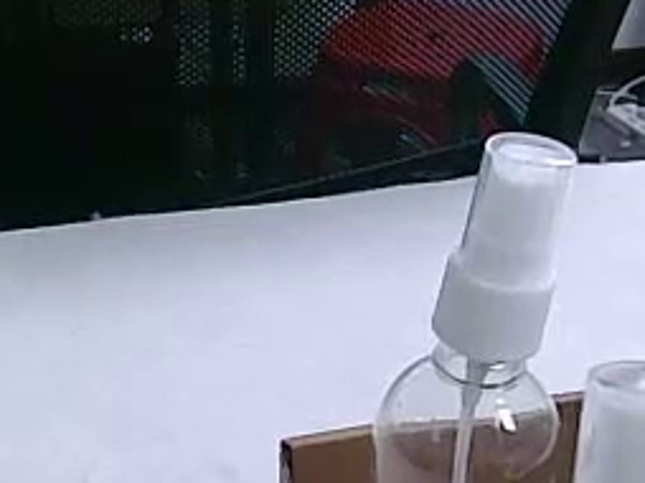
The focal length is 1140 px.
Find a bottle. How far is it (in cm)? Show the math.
Pixel: (465, 428)
Edge pixels: (377, 419), (554, 437)
Span in pixels = √((554 − 377)² + (437 − 419)²) = 178 px
Actual span ≈ 4.1 cm
Distance = focal length × actual span ÷ span in pixels = 1140 × 4.1 ÷ 178 = 26.3 cm
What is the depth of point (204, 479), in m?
0.376
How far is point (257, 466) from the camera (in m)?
0.382
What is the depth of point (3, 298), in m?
0.470
